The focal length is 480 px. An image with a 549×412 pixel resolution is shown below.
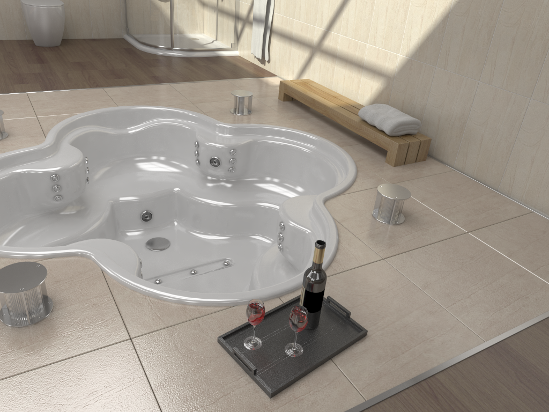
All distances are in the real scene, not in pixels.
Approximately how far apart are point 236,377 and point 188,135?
82.0 inches

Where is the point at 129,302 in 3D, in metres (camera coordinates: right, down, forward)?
(-0.47, 0.31, 1.54)

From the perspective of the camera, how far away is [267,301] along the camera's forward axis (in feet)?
5.27

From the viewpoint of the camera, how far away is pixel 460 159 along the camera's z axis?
8.85 feet

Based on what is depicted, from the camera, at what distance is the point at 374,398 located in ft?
4.26

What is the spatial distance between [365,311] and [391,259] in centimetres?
35

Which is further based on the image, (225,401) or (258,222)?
(258,222)

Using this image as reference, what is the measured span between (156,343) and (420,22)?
233cm

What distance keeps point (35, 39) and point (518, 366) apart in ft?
14.9

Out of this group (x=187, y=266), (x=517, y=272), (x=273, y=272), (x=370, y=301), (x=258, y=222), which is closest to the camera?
(x=370, y=301)

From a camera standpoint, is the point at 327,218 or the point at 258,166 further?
the point at 258,166

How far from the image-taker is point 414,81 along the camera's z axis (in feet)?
9.47

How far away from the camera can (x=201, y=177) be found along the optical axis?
3130 millimetres

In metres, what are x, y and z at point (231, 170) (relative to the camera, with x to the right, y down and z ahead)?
(-0.27, -0.22, 2.97)

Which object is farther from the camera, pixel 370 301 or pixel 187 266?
pixel 187 266

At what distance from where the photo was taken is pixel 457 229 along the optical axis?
2.14 meters

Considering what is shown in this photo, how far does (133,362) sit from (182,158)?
80.8 inches

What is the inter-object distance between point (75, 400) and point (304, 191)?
80.2 inches

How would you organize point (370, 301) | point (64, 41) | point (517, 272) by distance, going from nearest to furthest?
point (370, 301) → point (517, 272) → point (64, 41)

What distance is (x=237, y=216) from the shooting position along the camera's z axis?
3.01 meters

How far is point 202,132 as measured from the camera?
3.01 meters

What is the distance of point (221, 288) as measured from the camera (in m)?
2.62

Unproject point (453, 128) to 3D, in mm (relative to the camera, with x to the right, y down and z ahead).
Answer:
(1017, -439, 2697)
